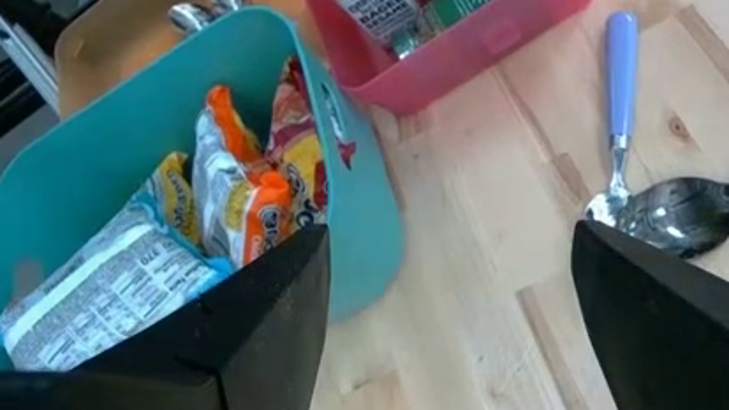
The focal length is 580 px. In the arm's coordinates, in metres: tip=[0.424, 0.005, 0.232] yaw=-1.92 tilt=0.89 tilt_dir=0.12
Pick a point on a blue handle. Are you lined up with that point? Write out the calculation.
Blue handle: pixel (618, 92)
Going straight down, the gripper lands at: (653, 351)
Gap right in the image ≈ 0.005 m (measured in the arm's xy plane; from this camera angle, the point appears left of the landing spot)
Gap up in the image ≈ 0.150 m
Image right, in the arm's axes = (cos(yaw), sin(yaw)) = (cos(-1.92), sin(-1.92)) = (-0.342, -0.940)
Image up, in the arm's axes = (-sin(yaw), cos(yaw)) = (0.940, -0.342)
Move = gap right × image right + gap up × image up = 0.005 × (-0.342, -0.940) + 0.150 × (0.940, -0.342) = (0.139, -0.056) m
Goal = tip + move = (0.424, 0.005) + (0.139, -0.056) = (0.563, -0.051) m
Distance to move = √(0.139² + (-0.056)²) = 0.150 m
Lined up (within 0.02 m)? 0.150 ≥ 0.02, so no
